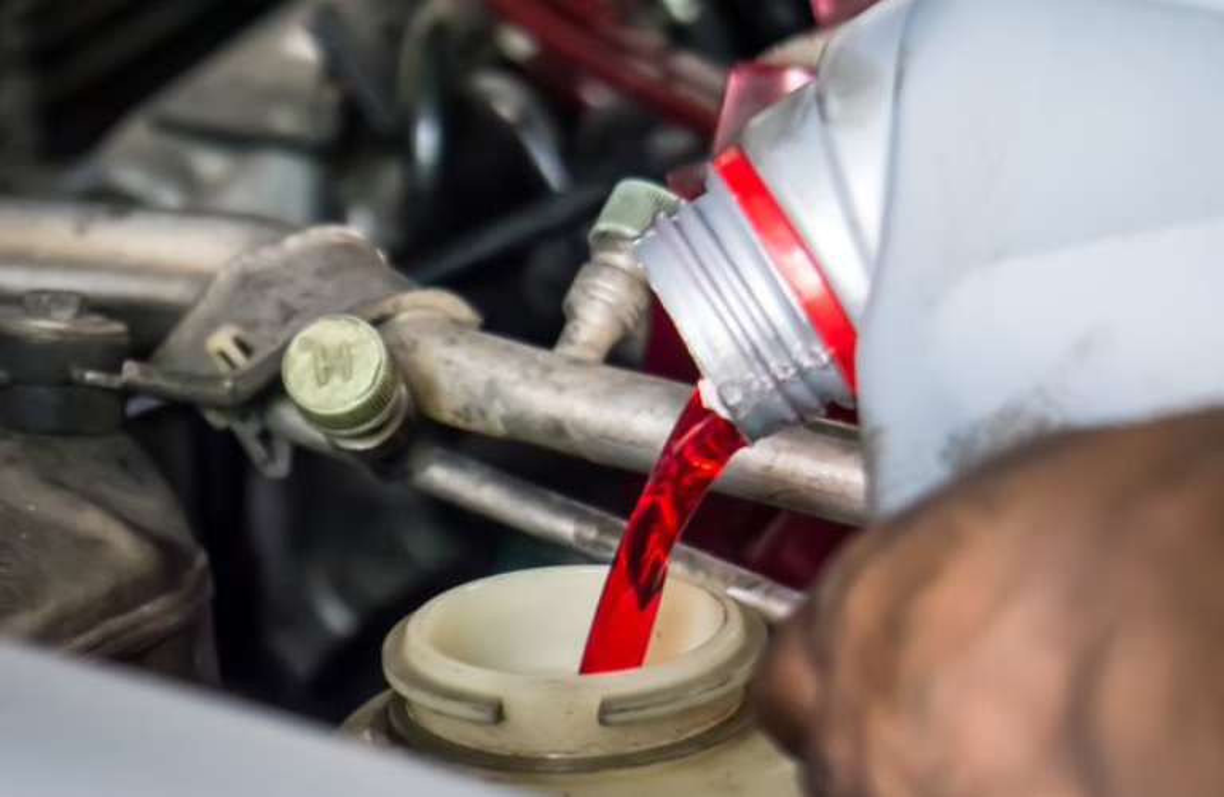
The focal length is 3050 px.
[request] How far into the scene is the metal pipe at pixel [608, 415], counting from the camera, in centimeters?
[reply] 53.7 centimeters
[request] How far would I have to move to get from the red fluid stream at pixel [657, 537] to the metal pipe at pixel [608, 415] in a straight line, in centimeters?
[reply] 4.6 centimeters
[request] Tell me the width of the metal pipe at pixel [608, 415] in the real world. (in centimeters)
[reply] 1.6 centimeters
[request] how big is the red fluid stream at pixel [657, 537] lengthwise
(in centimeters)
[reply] 4.6 centimeters
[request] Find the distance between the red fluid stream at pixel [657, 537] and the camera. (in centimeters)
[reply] 49.6 centimeters
